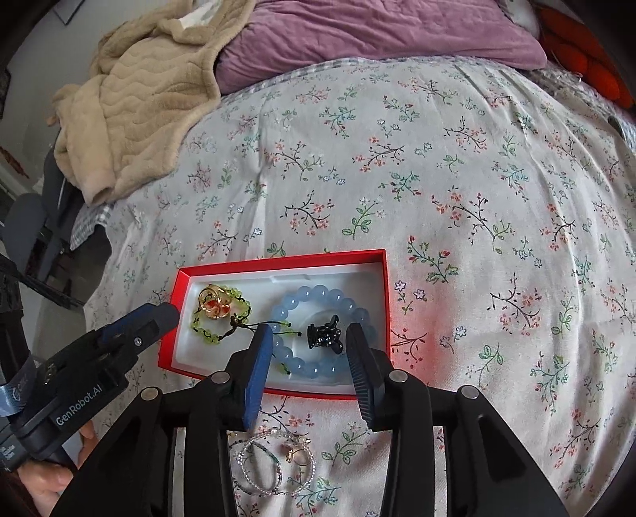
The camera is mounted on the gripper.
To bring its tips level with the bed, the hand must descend 6 cm.
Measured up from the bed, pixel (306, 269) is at 3 cm.
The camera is 19 cm above the bed.
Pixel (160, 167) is 4 cm above the bed.
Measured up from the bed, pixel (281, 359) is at 4 cm.
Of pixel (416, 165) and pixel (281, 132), pixel (416, 165) is lower.
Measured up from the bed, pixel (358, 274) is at 3 cm.
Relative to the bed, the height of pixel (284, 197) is 0 cm.
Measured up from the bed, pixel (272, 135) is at 2 cm.
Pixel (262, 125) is 3 cm above the bed.
